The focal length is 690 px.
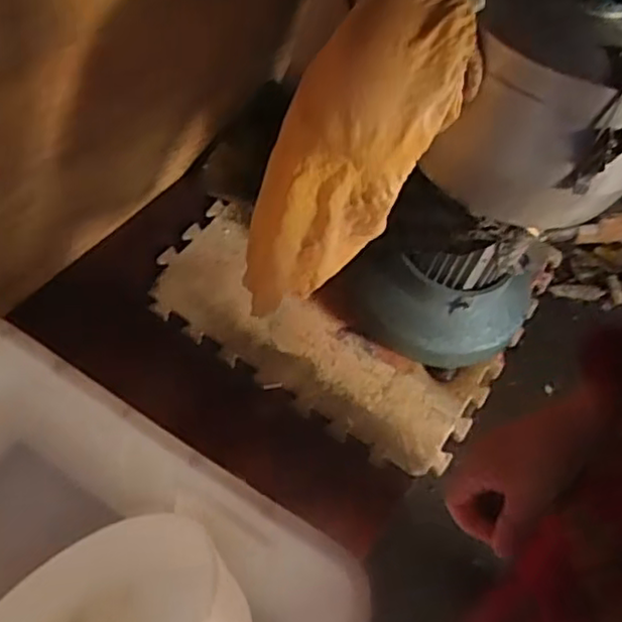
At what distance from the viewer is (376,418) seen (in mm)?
1024

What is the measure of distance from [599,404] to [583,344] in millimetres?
132

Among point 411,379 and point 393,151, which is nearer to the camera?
point 393,151

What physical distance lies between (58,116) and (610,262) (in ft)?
4.145

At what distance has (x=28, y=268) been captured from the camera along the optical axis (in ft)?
3.339

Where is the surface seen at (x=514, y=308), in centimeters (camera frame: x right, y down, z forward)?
(31.1, -0.3, 106.1)

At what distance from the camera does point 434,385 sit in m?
1.065

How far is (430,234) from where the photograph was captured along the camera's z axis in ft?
3.101

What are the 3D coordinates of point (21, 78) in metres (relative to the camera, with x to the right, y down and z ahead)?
(-0.305, -0.246, 0.710)

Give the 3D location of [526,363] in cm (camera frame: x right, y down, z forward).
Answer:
(45.8, 11.2, 148.0)

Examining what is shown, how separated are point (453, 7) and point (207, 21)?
382 millimetres

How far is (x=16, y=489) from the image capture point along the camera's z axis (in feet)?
3.013

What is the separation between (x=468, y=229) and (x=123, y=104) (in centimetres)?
48.1

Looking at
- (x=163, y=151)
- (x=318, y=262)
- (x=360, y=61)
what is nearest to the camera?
(x=360, y=61)

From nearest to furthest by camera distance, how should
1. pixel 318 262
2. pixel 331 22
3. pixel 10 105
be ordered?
pixel 10 105, pixel 318 262, pixel 331 22

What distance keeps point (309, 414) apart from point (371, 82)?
1.755 feet

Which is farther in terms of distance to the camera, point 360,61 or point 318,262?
point 318,262

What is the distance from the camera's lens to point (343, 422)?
3.333ft

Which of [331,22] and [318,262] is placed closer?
[318,262]

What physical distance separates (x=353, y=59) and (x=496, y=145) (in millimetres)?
180

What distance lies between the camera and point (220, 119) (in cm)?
112.2

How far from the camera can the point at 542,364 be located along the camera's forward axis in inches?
58.14

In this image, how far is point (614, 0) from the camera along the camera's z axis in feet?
2.200
